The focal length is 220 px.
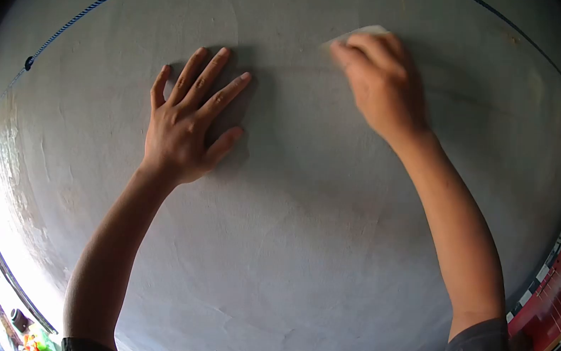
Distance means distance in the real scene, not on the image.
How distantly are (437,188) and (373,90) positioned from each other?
0.127 meters

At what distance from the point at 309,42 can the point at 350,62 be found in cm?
6.1

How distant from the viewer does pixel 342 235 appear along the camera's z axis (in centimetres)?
33.5

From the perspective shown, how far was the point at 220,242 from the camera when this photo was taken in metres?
0.335

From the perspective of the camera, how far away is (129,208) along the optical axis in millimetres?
216

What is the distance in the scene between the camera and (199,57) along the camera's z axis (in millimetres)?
225

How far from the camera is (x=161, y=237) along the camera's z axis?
33.0 cm

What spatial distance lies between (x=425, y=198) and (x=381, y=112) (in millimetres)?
111

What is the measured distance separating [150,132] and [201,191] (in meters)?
0.113

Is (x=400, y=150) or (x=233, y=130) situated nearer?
(x=400, y=150)

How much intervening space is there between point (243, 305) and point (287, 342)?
0.219 meters

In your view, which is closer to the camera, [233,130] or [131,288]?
[233,130]

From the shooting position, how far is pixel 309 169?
293 mm

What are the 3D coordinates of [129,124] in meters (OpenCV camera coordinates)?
(-0.220, -0.081, 0.259)

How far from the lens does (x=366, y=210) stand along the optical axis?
0.320 meters

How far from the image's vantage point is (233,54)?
23.5 centimetres

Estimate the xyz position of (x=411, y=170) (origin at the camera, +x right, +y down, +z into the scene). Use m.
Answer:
(0.153, -0.008, 0.223)

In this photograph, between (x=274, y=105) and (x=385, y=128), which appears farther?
(x=274, y=105)

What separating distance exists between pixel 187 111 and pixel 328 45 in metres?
0.186

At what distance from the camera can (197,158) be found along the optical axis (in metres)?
0.252

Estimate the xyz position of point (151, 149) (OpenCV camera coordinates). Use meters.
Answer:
(-0.163, -0.036, 0.241)
